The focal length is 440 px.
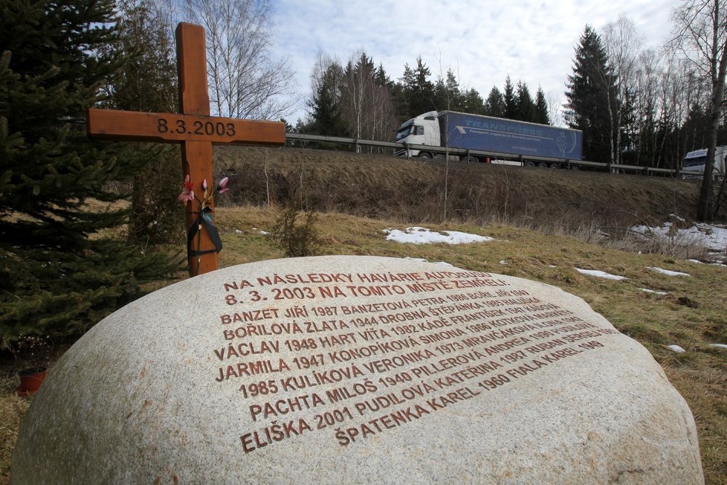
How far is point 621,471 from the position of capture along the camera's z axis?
5.27ft

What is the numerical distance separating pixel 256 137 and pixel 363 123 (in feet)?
103

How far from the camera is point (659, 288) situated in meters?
6.84

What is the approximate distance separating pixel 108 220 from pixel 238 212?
241 inches

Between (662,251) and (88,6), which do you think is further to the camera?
(662,251)

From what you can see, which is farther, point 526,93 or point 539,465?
point 526,93

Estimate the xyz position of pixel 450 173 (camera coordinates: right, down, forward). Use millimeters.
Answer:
(3919, -3085, 19562)

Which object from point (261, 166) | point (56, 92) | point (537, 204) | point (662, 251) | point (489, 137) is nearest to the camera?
point (56, 92)

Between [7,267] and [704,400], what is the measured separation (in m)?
5.31

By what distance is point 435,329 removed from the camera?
2.18m

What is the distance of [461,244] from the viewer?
29.2 feet

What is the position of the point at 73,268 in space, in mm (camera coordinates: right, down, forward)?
(-2361, 209, 3555)

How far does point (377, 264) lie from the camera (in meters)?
2.61

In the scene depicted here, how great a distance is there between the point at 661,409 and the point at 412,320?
1148 millimetres

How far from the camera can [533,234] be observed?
35.7ft

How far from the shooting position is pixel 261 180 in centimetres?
1558

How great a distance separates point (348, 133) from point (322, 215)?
768 inches

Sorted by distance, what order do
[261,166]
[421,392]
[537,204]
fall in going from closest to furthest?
[421,392], [261,166], [537,204]

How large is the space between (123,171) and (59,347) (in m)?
1.75

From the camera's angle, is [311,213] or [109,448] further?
[311,213]

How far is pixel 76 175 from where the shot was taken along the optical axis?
318 cm

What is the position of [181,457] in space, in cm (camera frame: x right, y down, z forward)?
(-58, 68, 139)

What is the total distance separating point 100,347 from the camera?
1752 millimetres
